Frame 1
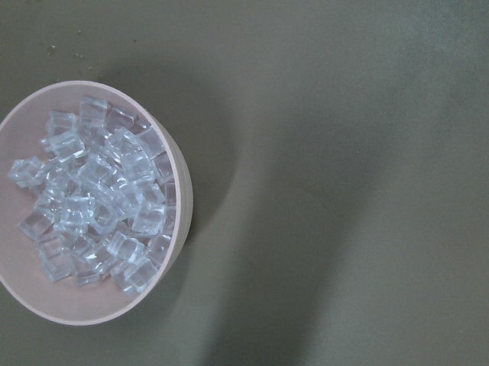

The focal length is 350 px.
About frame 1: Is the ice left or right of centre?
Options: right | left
left
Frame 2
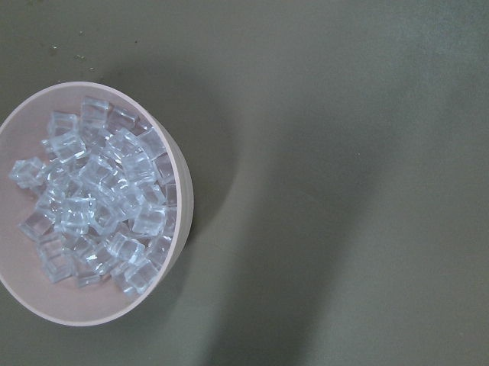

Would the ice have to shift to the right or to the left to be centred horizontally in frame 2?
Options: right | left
right
